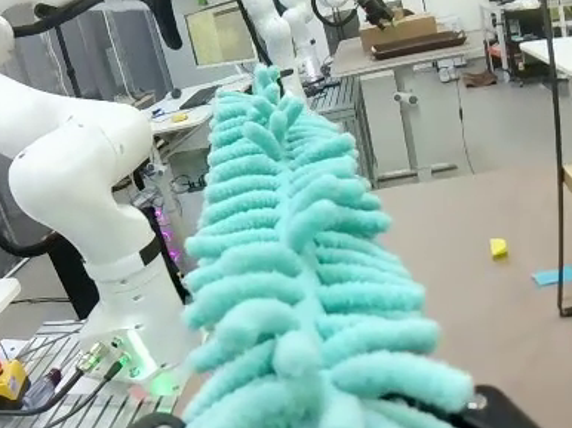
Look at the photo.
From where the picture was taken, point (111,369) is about 748 millimeters away.
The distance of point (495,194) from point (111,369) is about 633 millimeters.
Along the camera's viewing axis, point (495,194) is 763 millimeters out.
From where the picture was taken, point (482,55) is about 5292 millimeters away.
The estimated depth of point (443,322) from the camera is 533 millimeters.
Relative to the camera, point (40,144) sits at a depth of 643 millimeters.
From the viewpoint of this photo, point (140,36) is 5204 millimeters away.
